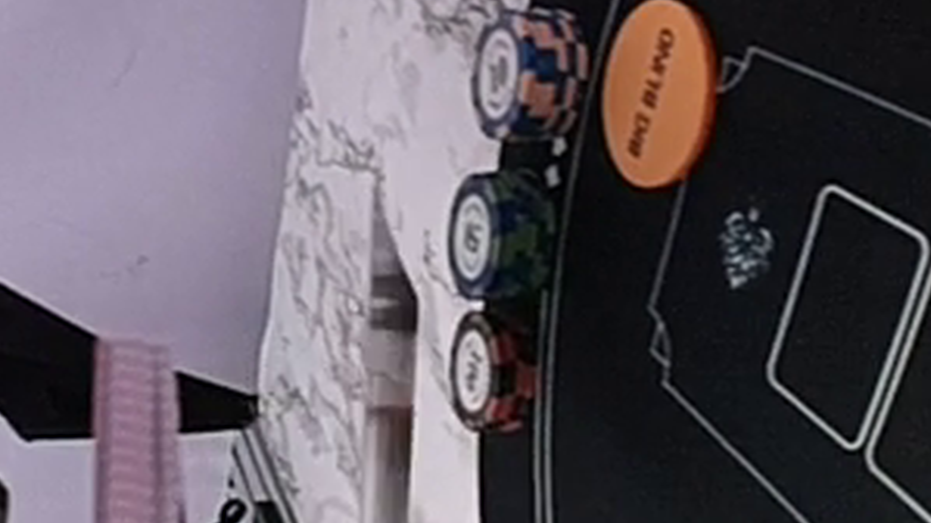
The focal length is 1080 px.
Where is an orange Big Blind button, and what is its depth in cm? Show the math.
Location: (661, 79)
Edges: (646, 188), (673, 0)
Span in the image = √((673 - 646)² + (188 - 0)²) = 190 px
Physical span ≈ 4.8 cm
Distance from the camera = focal length × physical span / span in the image = 1080 × 4.8 / 190 = 27.3 cm
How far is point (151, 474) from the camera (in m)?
0.223
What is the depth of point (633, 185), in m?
0.282
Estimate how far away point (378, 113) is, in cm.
50.2
